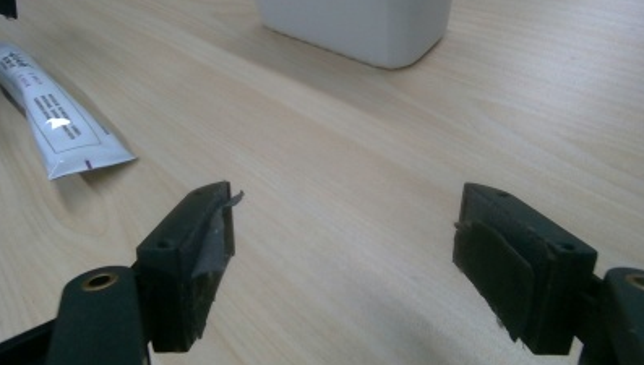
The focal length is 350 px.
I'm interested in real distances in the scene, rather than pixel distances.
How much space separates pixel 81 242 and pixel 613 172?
0.268 m

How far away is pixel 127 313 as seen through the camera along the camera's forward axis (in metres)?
0.055

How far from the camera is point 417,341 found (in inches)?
5.38

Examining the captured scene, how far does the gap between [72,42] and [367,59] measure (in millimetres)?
280

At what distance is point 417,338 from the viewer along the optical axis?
0.450 ft

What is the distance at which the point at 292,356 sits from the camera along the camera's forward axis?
14.0 cm

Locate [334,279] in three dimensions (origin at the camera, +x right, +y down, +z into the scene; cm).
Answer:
(0.6, 4.3, 15.5)

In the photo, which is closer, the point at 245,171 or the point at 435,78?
the point at 245,171

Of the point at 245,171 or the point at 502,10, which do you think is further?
the point at 502,10

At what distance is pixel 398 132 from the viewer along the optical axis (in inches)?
7.84

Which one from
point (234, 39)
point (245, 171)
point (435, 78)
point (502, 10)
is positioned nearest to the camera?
point (245, 171)

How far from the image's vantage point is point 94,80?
0.907ft

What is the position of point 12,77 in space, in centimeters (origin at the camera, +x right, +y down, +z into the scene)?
(-22.4, -7.6, 24.6)

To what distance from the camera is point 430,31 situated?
0.733 feet

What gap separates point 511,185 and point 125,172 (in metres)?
0.214

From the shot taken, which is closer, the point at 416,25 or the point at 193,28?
the point at 416,25

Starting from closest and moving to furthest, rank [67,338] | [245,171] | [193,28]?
[67,338]
[245,171]
[193,28]

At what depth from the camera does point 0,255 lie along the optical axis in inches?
7.42

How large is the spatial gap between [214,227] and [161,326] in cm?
2.5

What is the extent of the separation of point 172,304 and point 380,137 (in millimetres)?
154

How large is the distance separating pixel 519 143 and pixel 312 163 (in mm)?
108

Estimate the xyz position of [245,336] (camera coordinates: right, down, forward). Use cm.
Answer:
(-3.2, 6.4, 14.6)

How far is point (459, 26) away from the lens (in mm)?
248
